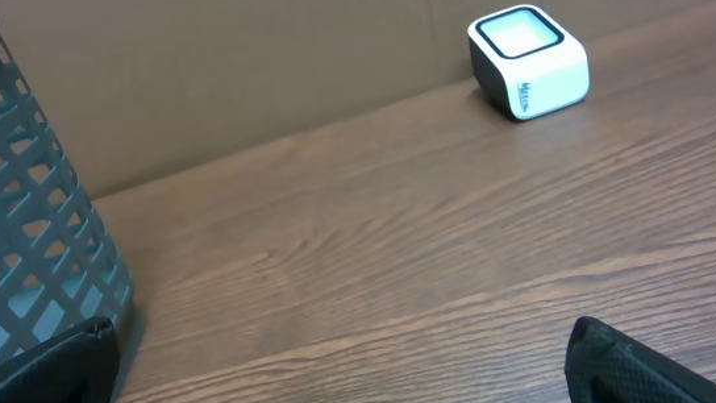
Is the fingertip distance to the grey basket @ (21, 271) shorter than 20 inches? Yes
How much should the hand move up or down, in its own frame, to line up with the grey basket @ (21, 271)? Down: 3.2 inches
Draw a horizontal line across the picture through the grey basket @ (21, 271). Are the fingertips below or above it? Below
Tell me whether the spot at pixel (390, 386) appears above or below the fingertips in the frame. Below
